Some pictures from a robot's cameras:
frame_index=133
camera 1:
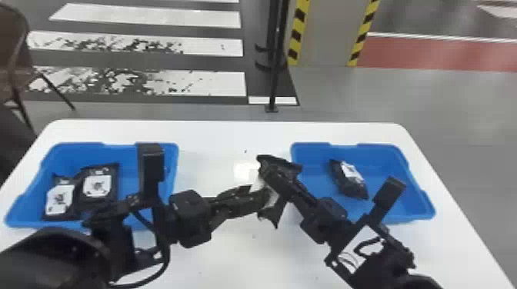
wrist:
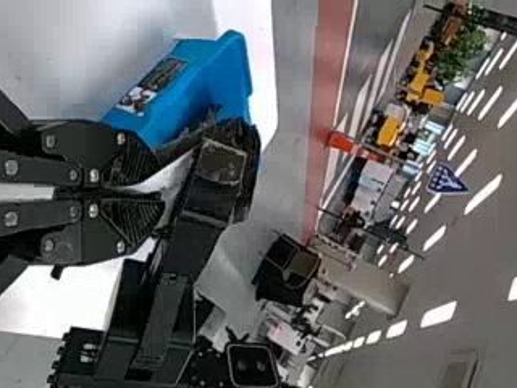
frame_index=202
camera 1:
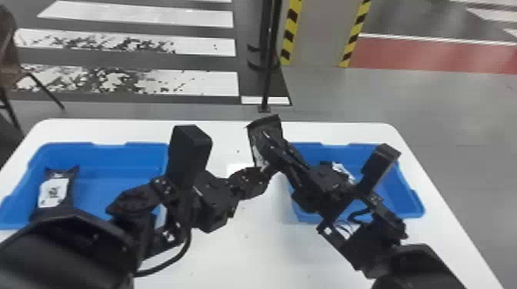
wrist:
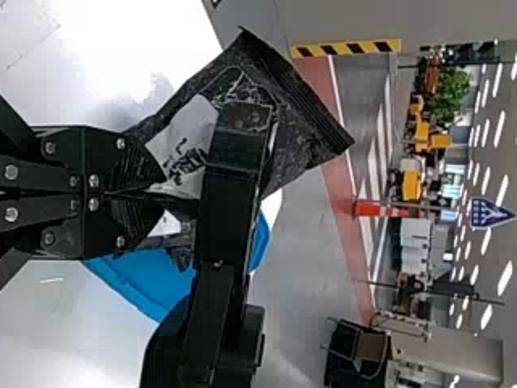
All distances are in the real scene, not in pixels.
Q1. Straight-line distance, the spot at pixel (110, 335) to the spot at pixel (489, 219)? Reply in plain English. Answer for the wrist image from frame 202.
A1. Roughly 4.64m in a straight line.

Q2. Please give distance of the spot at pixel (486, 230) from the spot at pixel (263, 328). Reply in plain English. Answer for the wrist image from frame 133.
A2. I'd say 3.78m.

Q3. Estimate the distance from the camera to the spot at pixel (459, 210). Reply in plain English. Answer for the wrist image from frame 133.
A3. Estimated at 6.09m.

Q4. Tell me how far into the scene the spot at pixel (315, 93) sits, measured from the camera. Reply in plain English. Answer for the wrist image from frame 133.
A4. Around 3.60m.

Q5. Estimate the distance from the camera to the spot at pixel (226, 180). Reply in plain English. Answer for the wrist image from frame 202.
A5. Its depth is about 0.16m.

